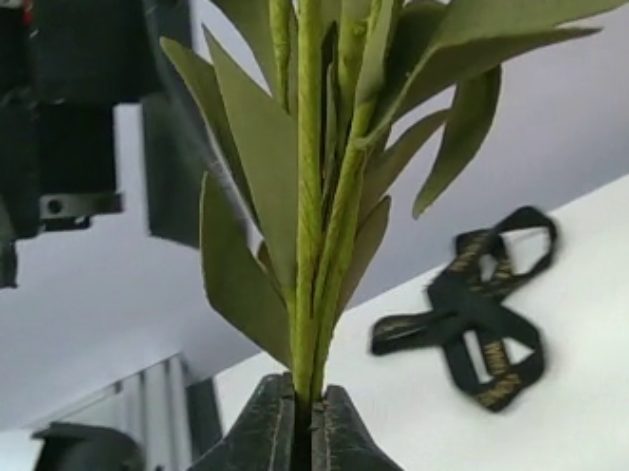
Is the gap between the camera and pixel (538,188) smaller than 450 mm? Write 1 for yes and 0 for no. 0
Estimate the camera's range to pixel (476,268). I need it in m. Roughly 0.699 m.
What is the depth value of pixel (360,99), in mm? Roughly 121 mm.
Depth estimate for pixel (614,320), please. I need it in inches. Roughly 23.2 in.
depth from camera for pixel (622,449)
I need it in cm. Roughly 48.1 cm.
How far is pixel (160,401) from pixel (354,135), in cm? Roughly 66.4 cm.
